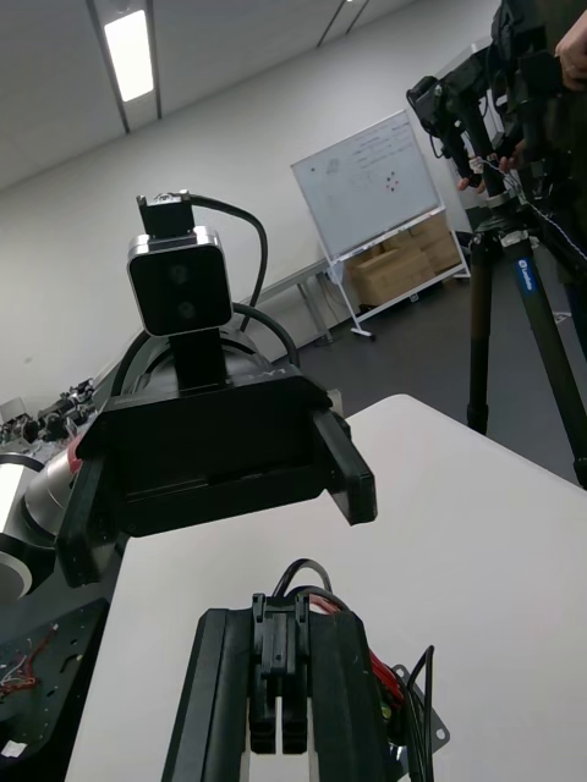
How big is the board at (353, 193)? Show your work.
Physical size ≈ 116.5 cm
Endpoints: (312, 214), (424, 159)
Apparent size = √((424 − 312)² + (214 − 159)²) = 125 px
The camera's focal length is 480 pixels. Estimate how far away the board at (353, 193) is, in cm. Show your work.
Depth = focal length × physical size ÷ apparent size = 480 × 116.5 ÷ 125 = 447.4 cm
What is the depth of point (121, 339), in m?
4.798
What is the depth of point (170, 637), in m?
0.706
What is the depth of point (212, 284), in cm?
21.4
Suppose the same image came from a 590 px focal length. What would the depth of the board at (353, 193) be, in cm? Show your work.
Depth = focal length × physical size ÷ apparent size = 590 × 116.5 ÷ 125 = 549.9 cm
